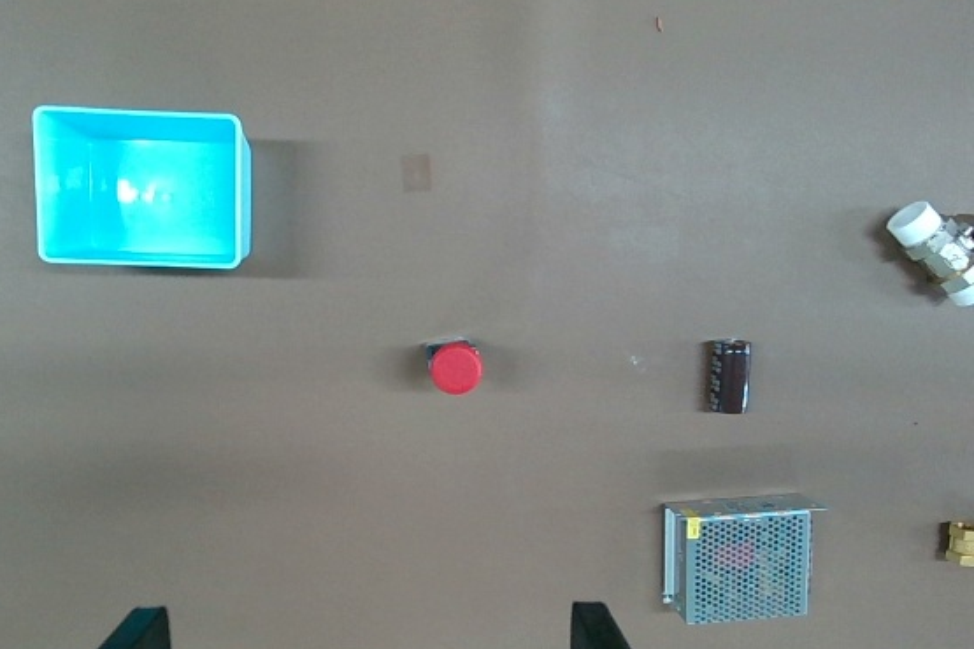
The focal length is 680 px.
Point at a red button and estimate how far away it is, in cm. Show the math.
Position in the image: (457, 363)
Edge pixels: (430, 368), (481, 368)
Size in the image = 481 − 430 = 51 px
True size ≈ 3.8 cm
Distance = focal length × true size / size in the image = 680 × 3.8 / 51 = 50.7 cm
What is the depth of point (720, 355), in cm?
58.1
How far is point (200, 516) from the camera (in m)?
0.592
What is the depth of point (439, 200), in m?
0.562
